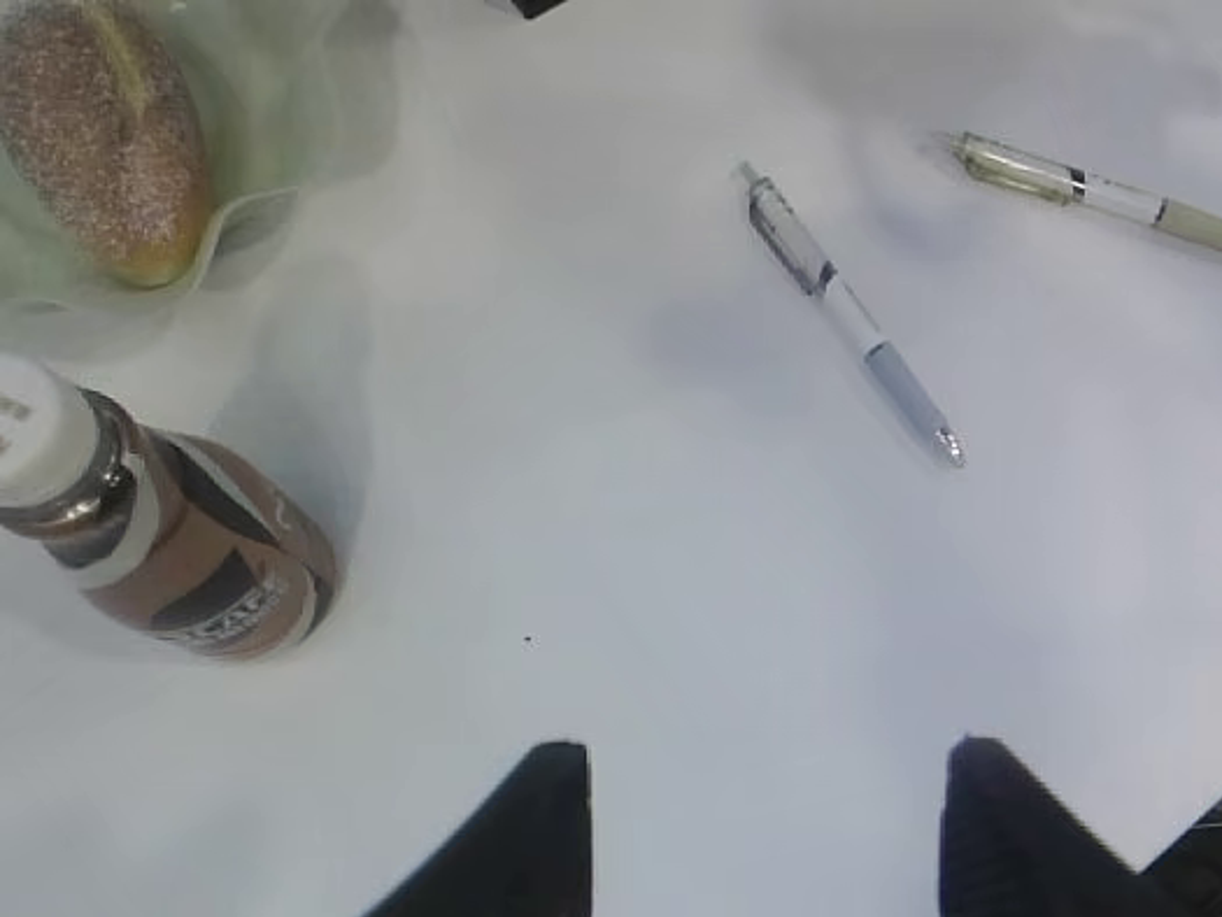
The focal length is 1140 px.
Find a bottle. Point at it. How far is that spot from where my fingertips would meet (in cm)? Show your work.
Where the fingertips would meet: at (766, 821), depth ≈ 12.0 cm
Bottle: at (168, 529), depth ≈ 29.6 cm
Ahead = object depth − fingertip depth = 29.6 − 12.0 = 17.6 cm
Right of the fingertips ≈ -15.0 cm
Down from the fingertips ≈ -2.9 cm
Straight-line distance = √(ahead² + right² + down²) = √(17.6² + (-15.0)² + (-2.9)²) = 23.3 cm
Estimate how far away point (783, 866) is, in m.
0.388
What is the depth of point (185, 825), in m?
0.380
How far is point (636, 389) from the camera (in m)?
0.433
